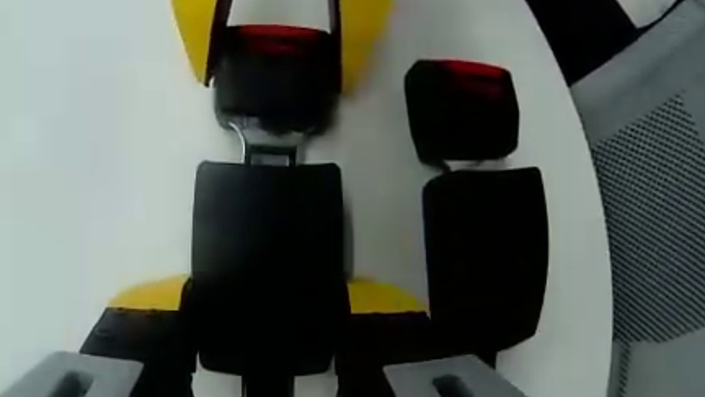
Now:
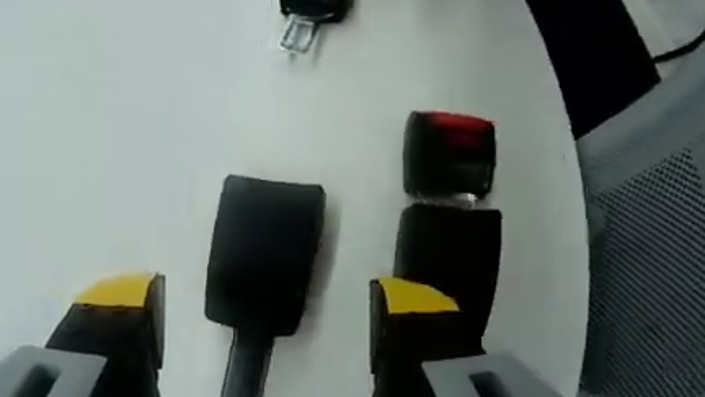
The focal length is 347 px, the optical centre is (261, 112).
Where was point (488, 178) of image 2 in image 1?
[515, 131]
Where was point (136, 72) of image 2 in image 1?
[54, 53]
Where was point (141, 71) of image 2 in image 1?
[60, 50]
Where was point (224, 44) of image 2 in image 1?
[161, 5]
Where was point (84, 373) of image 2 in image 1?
on the gripper
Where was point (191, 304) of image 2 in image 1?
hidden
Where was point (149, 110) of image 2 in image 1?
[74, 97]
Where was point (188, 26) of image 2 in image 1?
out of view
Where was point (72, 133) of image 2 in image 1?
out of view
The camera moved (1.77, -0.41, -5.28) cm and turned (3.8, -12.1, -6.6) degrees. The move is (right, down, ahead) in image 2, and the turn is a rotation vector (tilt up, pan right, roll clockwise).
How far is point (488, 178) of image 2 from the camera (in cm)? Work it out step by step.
Match in image 1: (515, 131)
Lens distortion: too large to triangulate
Depth by eye ≈ 15.1 cm
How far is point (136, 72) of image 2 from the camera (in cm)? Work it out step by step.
Match in image 1: (54, 53)
Lens distortion: too large to triangulate
Depth by eye ≈ 26.4 cm
